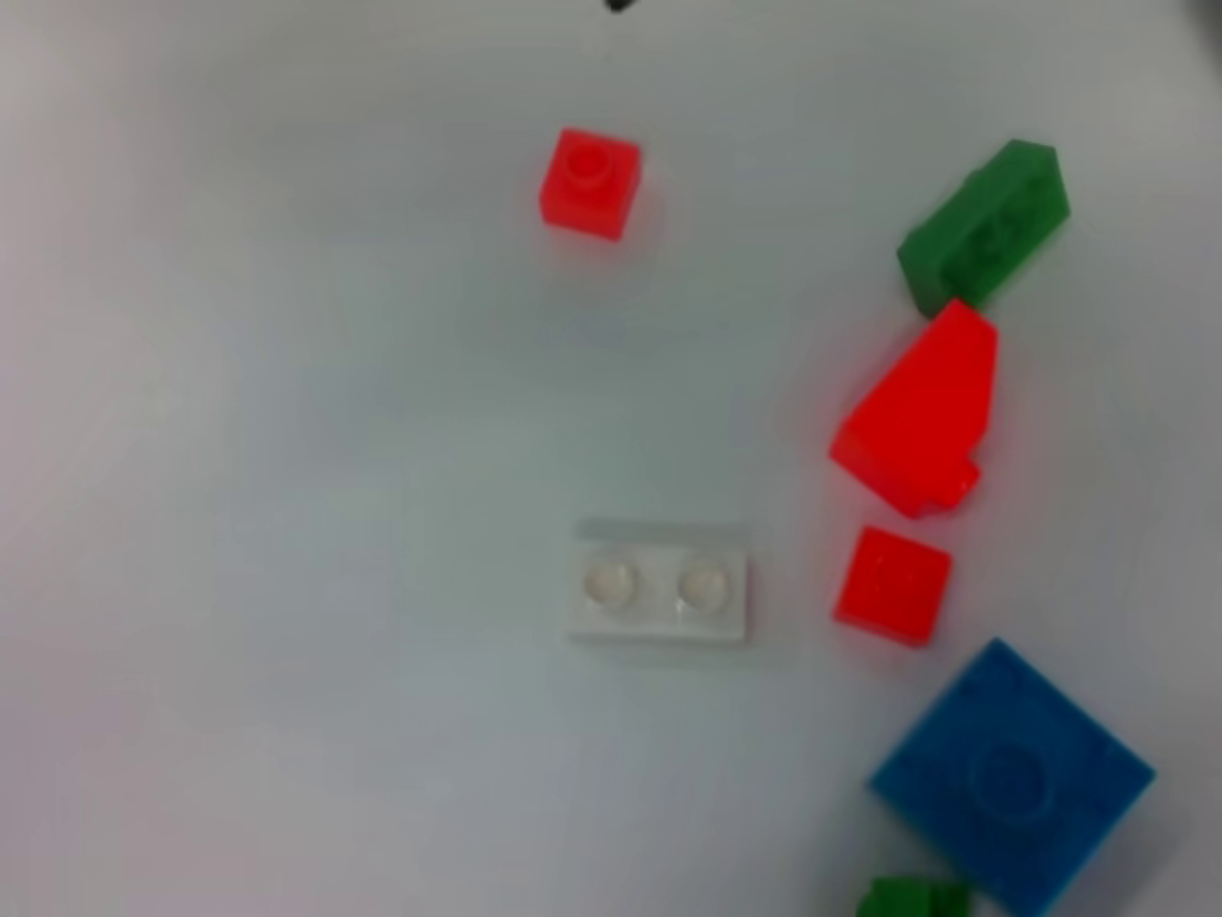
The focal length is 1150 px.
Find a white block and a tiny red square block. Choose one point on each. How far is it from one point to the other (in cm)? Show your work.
White block: pixel (642, 587), depth ≈ 19.7 cm
Tiny red square block: pixel (898, 574), depth ≈ 19.5 cm
Offset in the image plane ≈ 4.3 cm
Depth offset = 19.7 - 19.5 = 0.2 cm
Distance = √(offset in the image plane² + depth offset²) = √(4.3² + 0.2²) = 4.3 cm
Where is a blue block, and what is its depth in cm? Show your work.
Location: (1016, 784)
Opposite edges: (947, 856), (1076, 705)
Span in pixels = √((1076 - 947)² + (856 - 705)²) = 199 px
Actual span ≈ 3.2 cm
Depth = focal length · actual span / span in pixels = 1150 · 3.2 / 199 = 18.5 cm
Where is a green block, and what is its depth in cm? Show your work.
Location: (1007, 209)
Opposite edges: (915, 299), (1057, 157)
Span in pixels = √((1057 - 915)² + (299 - 157)²) = 201 px
Actual span ≈ 3.4 cm
Depth = focal length · actual span / span in pixels = 1150 · 3.4 / 201 = 19.5 cm
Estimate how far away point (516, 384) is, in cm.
21.5
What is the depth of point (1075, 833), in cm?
18.1
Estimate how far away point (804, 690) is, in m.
0.197
